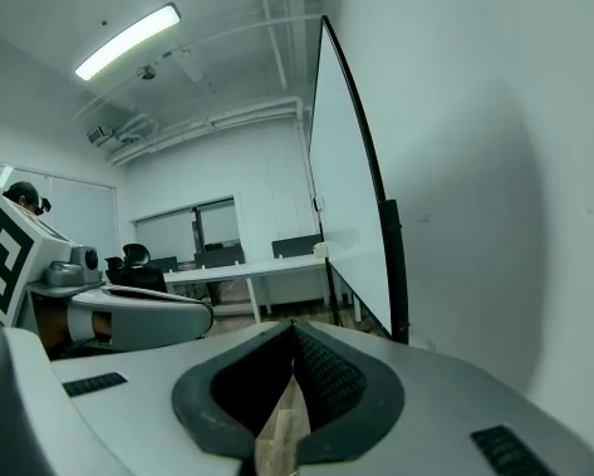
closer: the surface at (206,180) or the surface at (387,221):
surface at (387,221)
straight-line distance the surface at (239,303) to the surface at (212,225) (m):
1.34
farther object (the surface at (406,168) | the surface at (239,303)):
surface at (239,303)
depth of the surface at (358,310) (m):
2.02
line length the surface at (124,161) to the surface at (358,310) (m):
4.43
